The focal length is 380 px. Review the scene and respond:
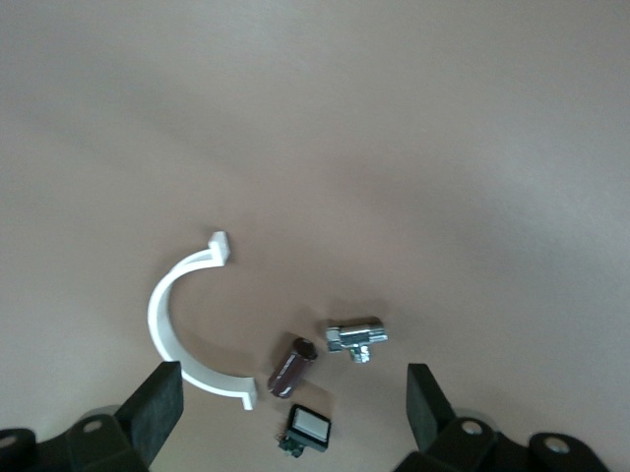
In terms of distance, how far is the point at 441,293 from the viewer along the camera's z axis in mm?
368

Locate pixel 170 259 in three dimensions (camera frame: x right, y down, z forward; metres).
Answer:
(-0.147, 0.019, 0.379)

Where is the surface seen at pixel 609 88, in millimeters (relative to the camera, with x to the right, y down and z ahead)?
(226, -118, 293)

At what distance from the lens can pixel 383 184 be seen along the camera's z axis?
335 millimetres

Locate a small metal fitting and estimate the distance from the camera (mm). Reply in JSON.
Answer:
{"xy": [355, 338], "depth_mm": 372}

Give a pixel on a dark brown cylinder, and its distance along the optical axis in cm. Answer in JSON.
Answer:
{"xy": [291, 366], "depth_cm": 38.4}

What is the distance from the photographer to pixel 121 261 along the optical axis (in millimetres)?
385

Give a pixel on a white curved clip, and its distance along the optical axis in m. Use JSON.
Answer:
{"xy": [161, 327], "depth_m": 0.394}

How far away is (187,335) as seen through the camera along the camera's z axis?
16.19 inches

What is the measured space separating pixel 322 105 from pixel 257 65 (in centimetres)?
6.2

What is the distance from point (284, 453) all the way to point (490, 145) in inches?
16.28

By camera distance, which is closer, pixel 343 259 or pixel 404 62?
pixel 404 62

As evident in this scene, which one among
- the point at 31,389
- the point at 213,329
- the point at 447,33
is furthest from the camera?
the point at 31,389

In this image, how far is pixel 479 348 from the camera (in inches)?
15.21

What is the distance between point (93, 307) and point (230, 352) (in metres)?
0.16

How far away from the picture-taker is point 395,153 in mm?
325

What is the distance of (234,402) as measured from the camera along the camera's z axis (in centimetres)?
44.0

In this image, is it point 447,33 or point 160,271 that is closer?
point 447,33

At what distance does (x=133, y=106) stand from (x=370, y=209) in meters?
0.23

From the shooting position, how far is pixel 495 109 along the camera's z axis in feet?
1.00
